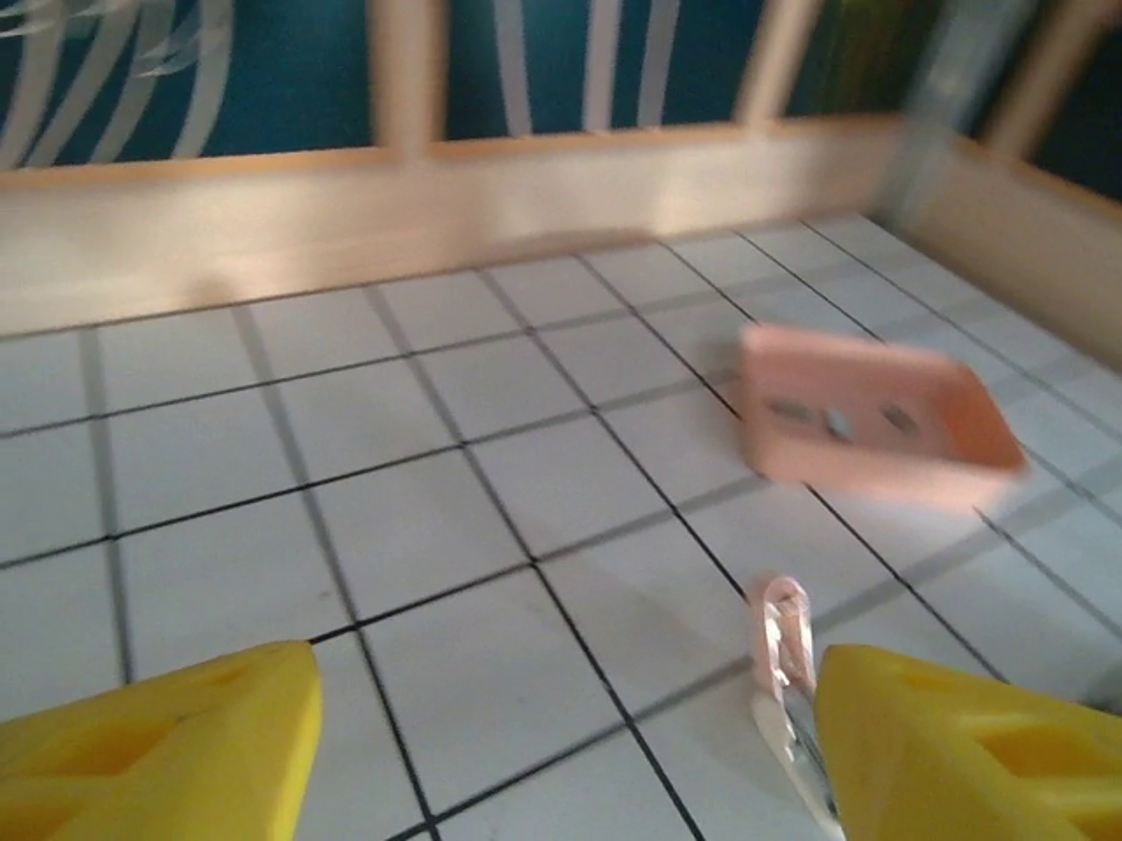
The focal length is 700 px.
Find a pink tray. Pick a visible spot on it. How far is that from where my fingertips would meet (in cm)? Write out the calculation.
Where the fingertips would meet: at (568, 676), depth ≈ 9.4 cm
Pink tray: at (859, 416), depth ≈ 52.8 cm
Ahead = object depth − fingertip depth = 52.8 − 9.4 = 43.4 cm
Right of the fingertips ≈ 22.9 cm
Down from the fingertips ≈ -4.1 cm
Total distance = √(ahead² + right² + down²) = √(43.4² + 22.9² + (-4.1)²) = 49.2 cm
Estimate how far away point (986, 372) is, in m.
0.603
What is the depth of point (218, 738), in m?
0.068
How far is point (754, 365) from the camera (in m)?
0.537
